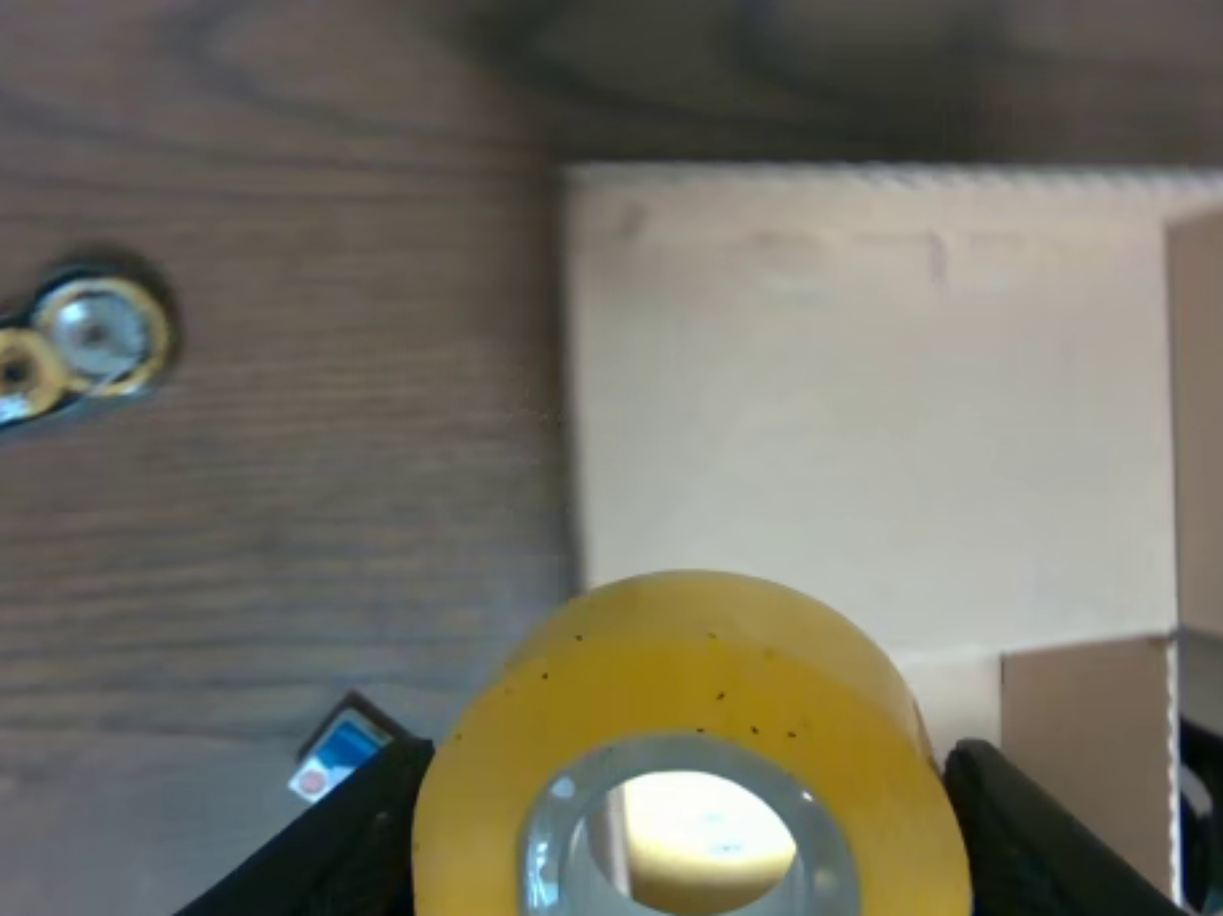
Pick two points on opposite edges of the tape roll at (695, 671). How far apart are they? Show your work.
Physical span ≈ 4.5 cm
Edges: (433, 766), (933, 766)
Span in the image = 933 − 433 = 500 px
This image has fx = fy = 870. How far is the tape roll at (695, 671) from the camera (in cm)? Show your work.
Distance from the camera = focal length × physical span ÷ span in the image = 870 × 4.5 ÷ 500 = 7.8 cm
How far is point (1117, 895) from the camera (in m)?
0.062
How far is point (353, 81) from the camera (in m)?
0.313
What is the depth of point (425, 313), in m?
0.323
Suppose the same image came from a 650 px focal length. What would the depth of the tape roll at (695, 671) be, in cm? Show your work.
Distance from the camera = focal length × physical span ÷ span in the image = 650 × 4.5 ÷ 500 = 5.8 cm
